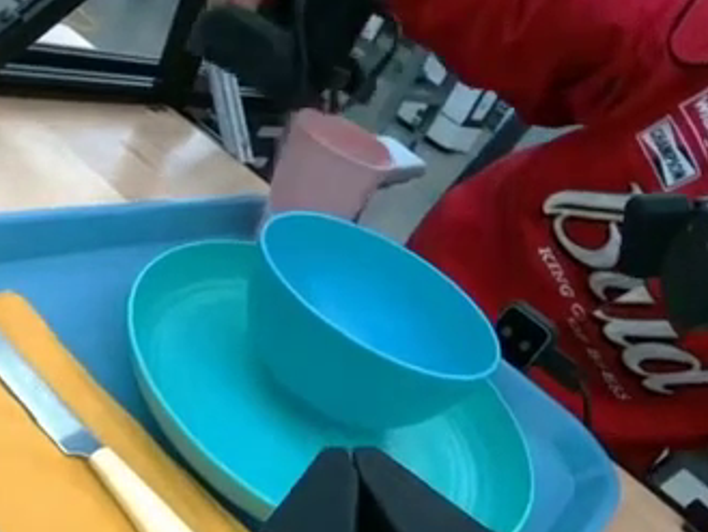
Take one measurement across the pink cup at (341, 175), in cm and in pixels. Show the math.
Real size ≈ 7.5 cm
Endpoints: (279, 160), (379, 185)
Apparent size = √((379 − 279)² + (185 − 160)²) = 103 px
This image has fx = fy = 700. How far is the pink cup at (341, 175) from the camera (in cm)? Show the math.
Distance from the camera = focal length × real size / apparent size = 700 × 7.5 / 103 = 51.0 cm
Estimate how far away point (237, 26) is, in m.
0.379
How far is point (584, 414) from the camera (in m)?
0.573
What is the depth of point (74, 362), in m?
0.349
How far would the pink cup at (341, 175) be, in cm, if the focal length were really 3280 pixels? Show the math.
Distance from the camera = focal length × real size / apparent size = 3280 × 7.5 / 103 = 238.8 cm
